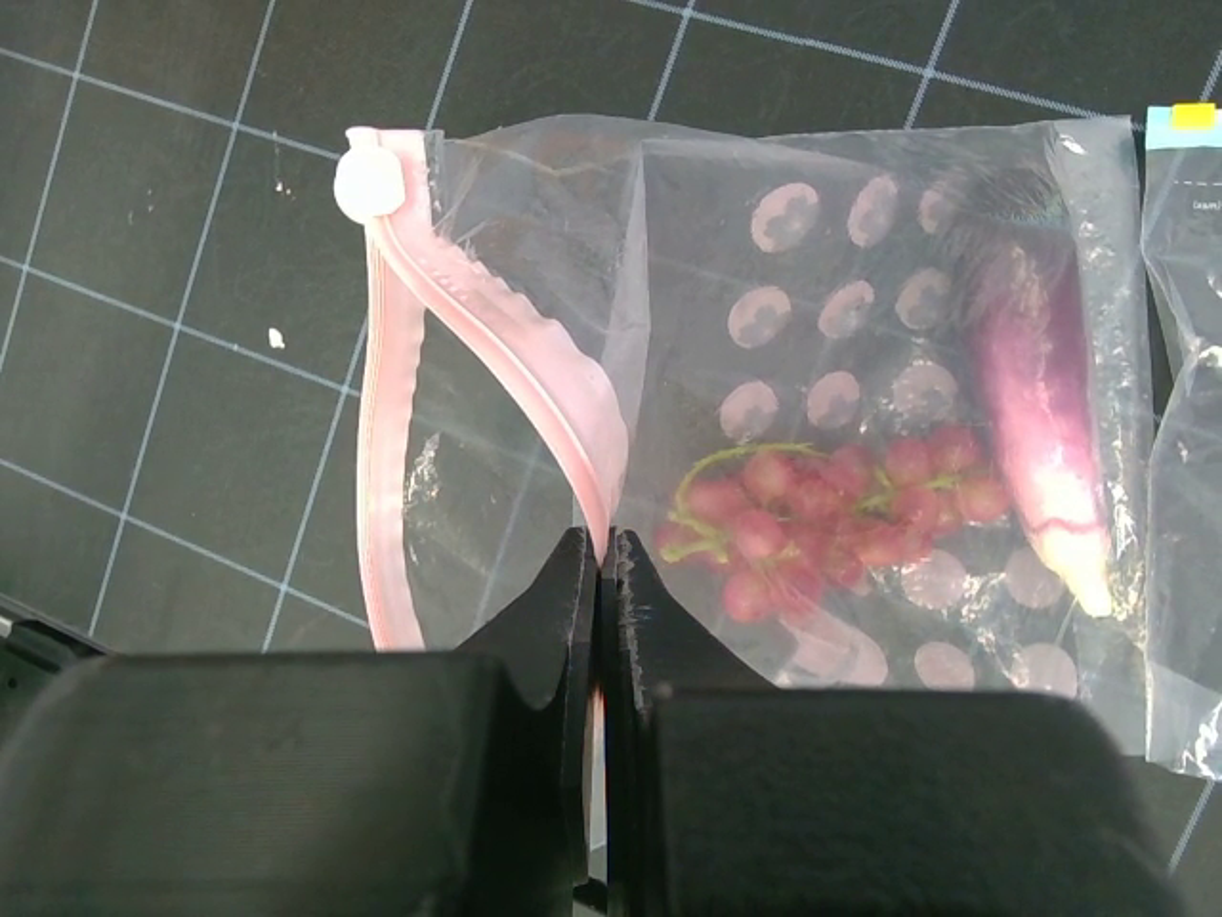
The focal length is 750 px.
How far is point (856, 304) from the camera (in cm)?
32.6
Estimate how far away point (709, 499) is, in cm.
33.1
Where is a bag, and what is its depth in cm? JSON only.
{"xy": [1180, 224], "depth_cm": 29.5}
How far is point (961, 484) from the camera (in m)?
0.32
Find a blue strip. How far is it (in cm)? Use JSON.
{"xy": [1159, 134], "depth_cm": 29.4}
